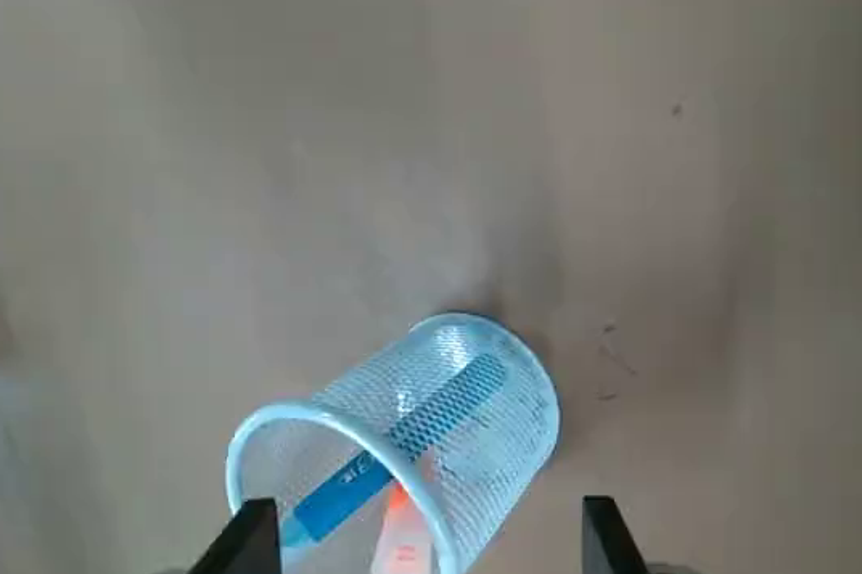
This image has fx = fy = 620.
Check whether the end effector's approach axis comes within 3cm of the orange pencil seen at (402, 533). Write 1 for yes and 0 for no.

0

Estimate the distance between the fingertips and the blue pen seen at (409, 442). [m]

0.035m.

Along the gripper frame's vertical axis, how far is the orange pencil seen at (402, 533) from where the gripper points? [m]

Down by 0.047m.

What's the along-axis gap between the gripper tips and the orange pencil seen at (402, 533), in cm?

7.8cm.

